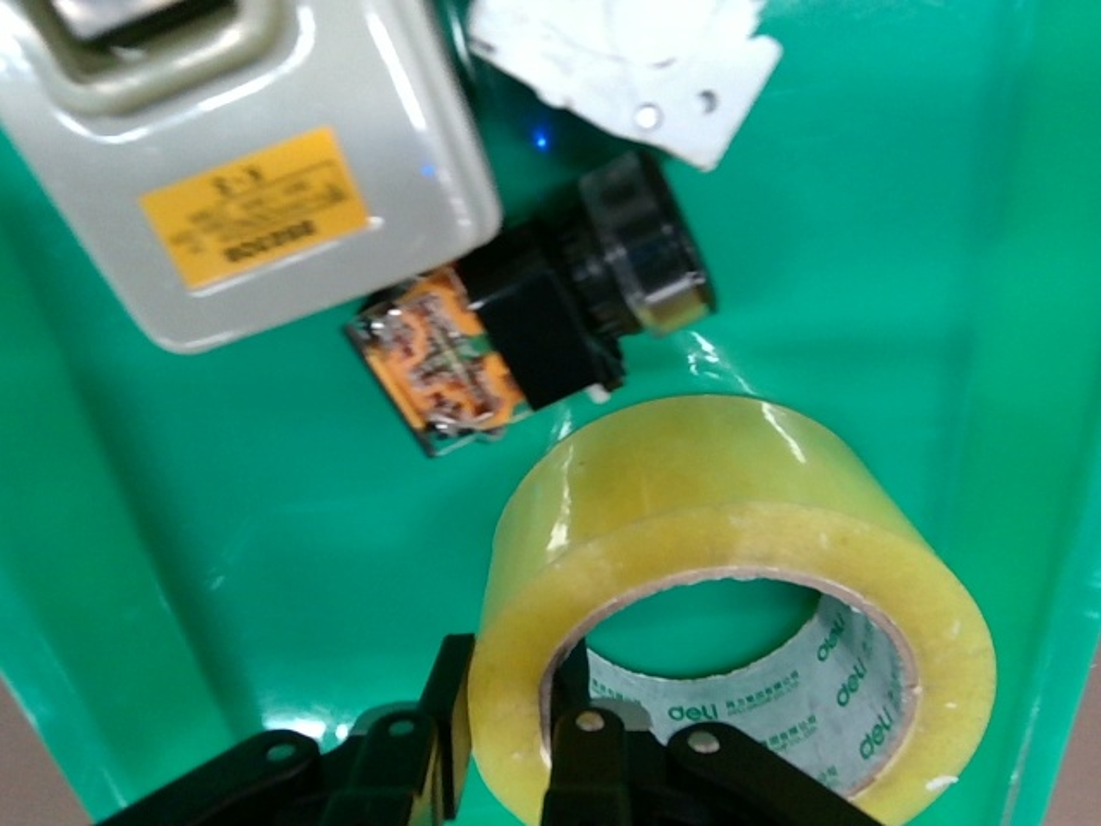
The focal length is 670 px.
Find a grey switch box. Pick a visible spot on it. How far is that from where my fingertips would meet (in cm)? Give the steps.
Where the fingertips would meet: pixel (514, 672), depth ≈ 16.4 cm
Grey switch box: pixel (224, 155), depth ≈ 9.0 cm
Forward = object depth − fingertip depth = 9.0 − 16.4 = -7.4 cm
Right of the fingertips ≈ -3.5 cm
Down from the fingertips ≈ -9.8 cm
Distance = √(forward² + right² + down²) = √((-7.4)² + (-3.5)² + (-9.8)²) = 12.8 cm
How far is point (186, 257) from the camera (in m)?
0.096
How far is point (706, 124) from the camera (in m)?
0.103
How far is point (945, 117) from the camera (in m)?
0.134
